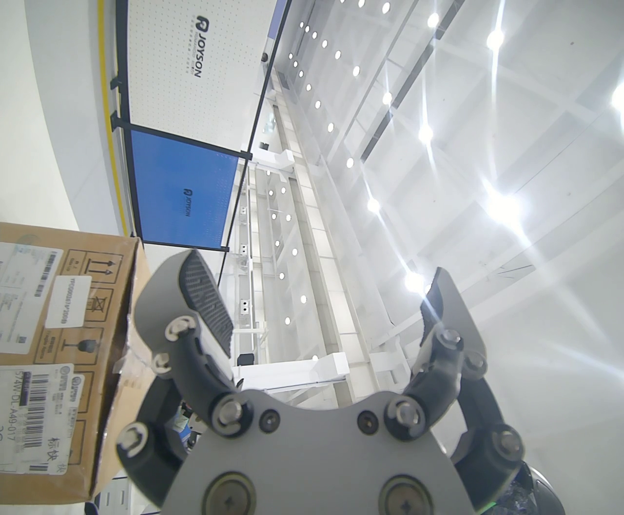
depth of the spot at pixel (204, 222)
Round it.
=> Maybe 112in.
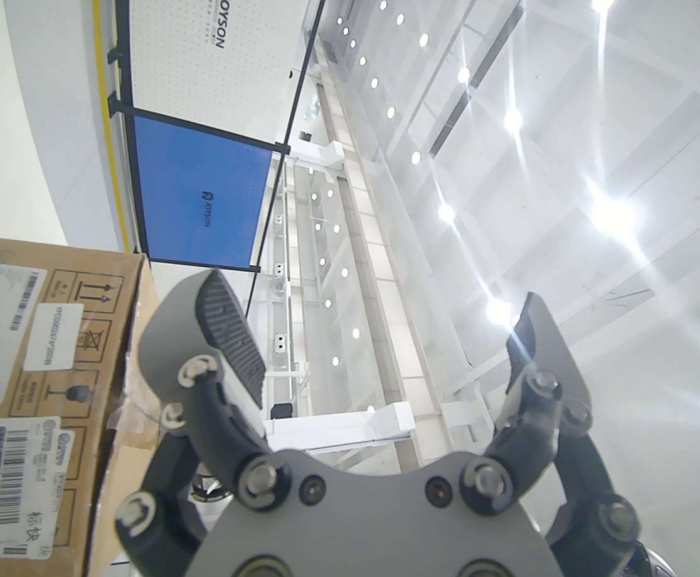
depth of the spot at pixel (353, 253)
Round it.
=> Maybe 290in.
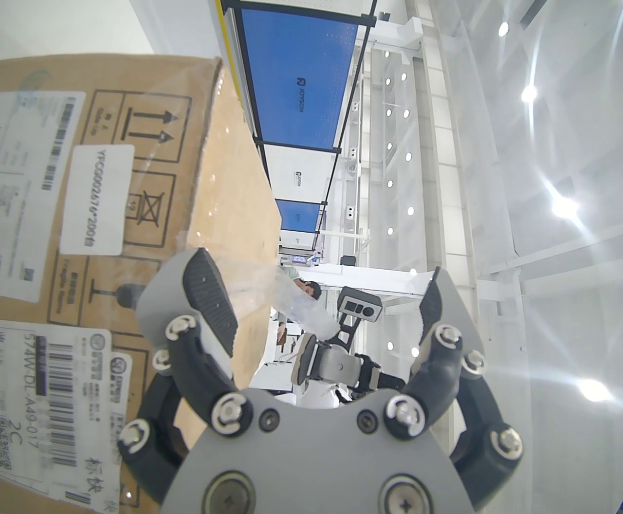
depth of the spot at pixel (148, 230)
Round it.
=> Maybe 4in.
